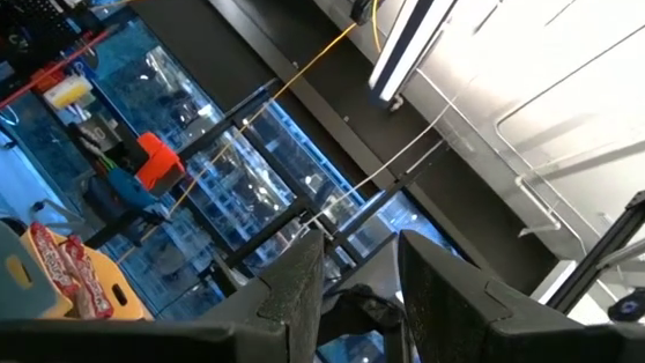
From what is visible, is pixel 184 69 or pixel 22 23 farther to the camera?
pixel 184 69

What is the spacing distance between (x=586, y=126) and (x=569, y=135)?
0.16 metres

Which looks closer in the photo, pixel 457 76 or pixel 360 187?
pixel 457 76

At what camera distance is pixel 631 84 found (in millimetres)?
2142

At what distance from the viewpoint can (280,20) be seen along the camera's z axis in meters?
3.72

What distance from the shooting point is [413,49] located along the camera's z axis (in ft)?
7.25

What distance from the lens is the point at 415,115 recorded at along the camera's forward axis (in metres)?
3.76

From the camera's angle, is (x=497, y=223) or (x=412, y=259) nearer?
(x=412, y=259)

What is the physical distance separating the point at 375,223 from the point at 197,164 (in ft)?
5.94

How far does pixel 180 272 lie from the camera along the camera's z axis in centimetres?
338.7

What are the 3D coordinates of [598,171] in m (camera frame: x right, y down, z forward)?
(2.056, -0.073, 2.748)

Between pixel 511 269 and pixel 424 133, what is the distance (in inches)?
63.33

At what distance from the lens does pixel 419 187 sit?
366.6 cm

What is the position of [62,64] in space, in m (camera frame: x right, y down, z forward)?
(-1.450, -0.656, 2.072)

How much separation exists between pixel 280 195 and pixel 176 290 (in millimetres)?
1258

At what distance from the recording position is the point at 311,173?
3603mm

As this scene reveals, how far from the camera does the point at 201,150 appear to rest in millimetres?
3523

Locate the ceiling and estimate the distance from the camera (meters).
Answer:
(506,105), 2.926 meters
